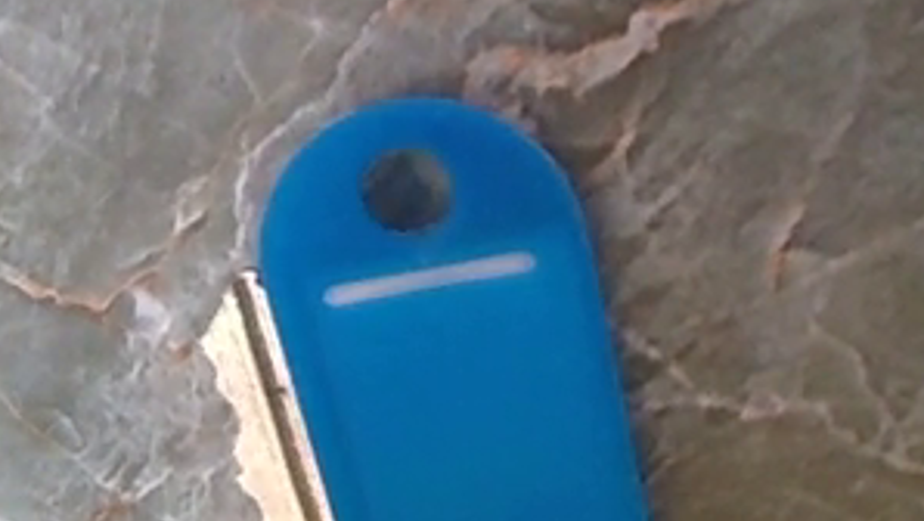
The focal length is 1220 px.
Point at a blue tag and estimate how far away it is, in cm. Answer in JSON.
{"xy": [426, 265], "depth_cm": 7.9}
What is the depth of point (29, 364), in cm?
9.8
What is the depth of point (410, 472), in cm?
8.5
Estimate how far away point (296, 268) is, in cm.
8.1
